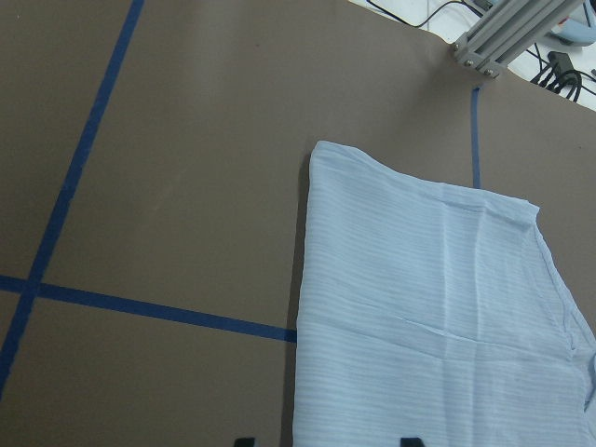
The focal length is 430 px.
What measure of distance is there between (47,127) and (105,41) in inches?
3.98

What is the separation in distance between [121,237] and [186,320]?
0.271ft

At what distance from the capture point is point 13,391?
279 millimetres

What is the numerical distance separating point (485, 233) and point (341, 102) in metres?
0.213

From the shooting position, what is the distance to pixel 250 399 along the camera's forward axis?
331mm

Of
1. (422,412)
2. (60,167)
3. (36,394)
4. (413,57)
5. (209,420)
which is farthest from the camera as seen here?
(413,57)

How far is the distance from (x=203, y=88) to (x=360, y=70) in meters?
0.186

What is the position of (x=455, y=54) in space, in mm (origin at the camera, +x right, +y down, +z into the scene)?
(199, -218, 549)

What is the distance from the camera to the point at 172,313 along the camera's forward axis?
0.331 metres

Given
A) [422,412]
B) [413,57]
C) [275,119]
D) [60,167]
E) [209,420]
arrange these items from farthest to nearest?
[413,57] > [275,119] > [422,412] > [60,167] > [209,420]

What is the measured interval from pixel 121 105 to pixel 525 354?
0.455 metres

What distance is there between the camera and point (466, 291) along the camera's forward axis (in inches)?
17.24

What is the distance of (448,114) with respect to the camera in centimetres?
51.9

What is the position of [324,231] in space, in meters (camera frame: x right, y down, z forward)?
(0.024, 0.005, 0.403)

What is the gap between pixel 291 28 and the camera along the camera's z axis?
0.474m

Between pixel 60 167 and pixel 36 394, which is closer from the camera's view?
pixel 36 394

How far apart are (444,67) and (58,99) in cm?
43.7

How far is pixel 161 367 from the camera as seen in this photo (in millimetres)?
316

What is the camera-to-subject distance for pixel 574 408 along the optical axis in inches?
17.36

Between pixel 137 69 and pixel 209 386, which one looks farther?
pixel 137 69

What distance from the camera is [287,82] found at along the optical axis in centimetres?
44.7

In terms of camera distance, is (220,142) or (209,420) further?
(220,142)

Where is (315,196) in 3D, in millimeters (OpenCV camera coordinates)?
(16, -29, 413)
